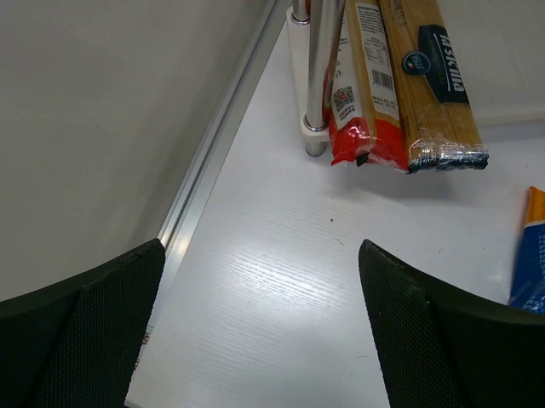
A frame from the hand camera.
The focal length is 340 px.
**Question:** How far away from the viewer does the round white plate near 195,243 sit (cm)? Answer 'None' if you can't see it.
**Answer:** None

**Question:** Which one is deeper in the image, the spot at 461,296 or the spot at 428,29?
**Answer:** the spot at 428,29

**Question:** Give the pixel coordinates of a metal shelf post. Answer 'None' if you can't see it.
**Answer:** 319,76

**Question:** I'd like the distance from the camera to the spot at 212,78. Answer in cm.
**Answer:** ~48.9 cm

